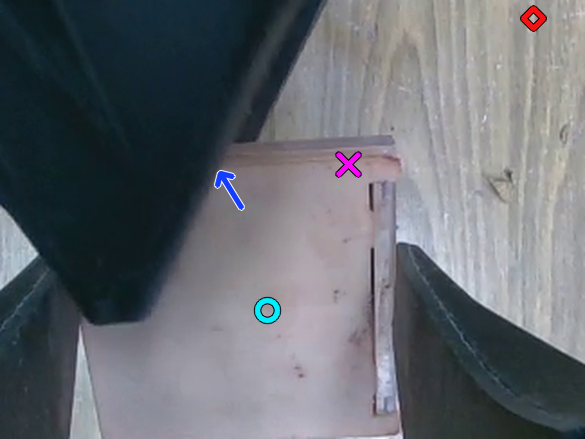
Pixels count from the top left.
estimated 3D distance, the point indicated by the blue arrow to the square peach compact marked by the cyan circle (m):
0.030
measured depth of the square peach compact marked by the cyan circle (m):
0.145
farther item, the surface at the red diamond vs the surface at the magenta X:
surface at the red diamond
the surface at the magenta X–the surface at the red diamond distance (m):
0.137
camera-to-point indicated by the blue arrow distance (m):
0.134
